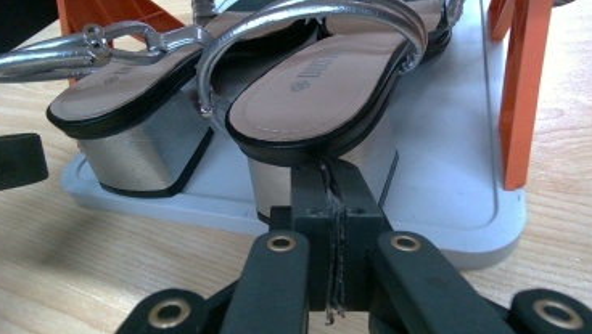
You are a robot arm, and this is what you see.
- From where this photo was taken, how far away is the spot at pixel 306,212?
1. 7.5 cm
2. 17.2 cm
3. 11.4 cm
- 1. 7.5 cm
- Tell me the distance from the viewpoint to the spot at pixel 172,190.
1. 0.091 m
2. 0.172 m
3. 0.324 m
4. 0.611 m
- 2. 0.172 m
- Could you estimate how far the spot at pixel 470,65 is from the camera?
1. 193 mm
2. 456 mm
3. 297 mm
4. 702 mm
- 1. 193 mm
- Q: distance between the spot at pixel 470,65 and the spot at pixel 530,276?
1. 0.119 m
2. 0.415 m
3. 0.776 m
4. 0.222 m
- 1. 0.119 m
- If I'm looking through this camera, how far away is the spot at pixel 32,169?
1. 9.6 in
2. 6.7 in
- 2. 6.7 in
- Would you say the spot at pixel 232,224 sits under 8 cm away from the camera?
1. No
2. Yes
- 1. No
